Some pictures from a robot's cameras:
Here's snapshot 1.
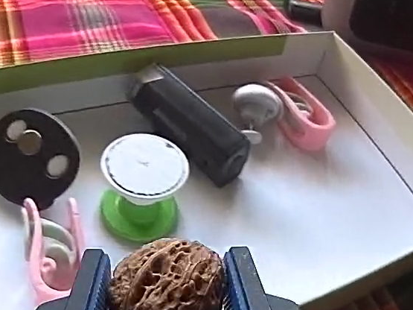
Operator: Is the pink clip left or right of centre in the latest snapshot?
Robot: Right
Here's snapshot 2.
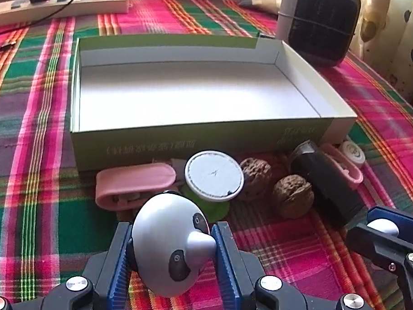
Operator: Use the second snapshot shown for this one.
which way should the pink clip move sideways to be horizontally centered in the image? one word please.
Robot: Right
